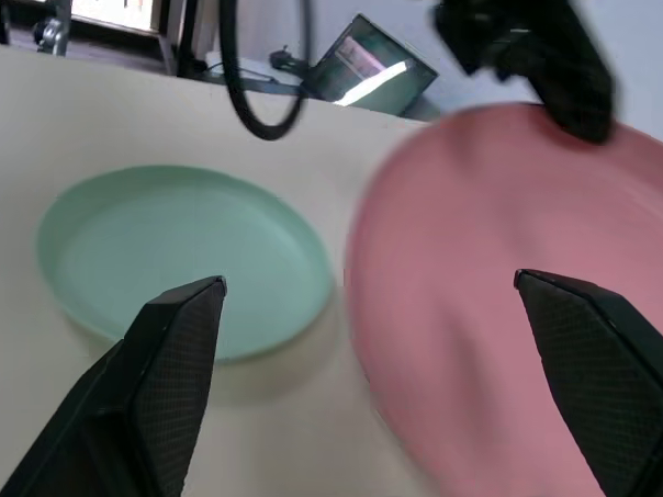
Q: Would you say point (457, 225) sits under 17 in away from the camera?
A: Yes.
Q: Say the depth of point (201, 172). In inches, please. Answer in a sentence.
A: The estimated depth of point (201, 172) from the camera is 14.4 in.
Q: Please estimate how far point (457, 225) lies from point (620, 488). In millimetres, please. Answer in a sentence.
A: Between point (457, 225) and point (620, 488), the distance is 130 mm.
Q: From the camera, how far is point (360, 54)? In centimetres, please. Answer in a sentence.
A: In this image, the depth of point (360, 54) is roughly 92.4 cm.
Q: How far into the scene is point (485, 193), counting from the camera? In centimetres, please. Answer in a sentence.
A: Point (485, 193) sits 19.8 cm from the camera.
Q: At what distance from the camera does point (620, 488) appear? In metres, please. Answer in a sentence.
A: Point (620, 488) has a depth from the camera of 0.069 m.
